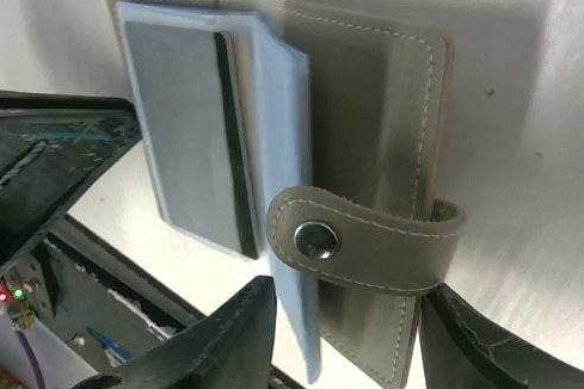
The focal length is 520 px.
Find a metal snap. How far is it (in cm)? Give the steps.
Location: (315, 236)
Endpoints: (294, 240), (337, 240)
Apparent size = 337 − 294 = 43 px
Actual size ≈ 1.0 cm
Depth = focal length × actual size ÷ apparent size = 520 × 1.0 ÷ 43 = 12.1 cm
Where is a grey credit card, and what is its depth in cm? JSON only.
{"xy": [178, 57], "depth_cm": 17.2}
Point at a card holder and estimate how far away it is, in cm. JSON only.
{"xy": [403, 230], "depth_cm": 11.9}
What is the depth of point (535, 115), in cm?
13.0
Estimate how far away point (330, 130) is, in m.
0.142
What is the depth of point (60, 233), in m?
0.343
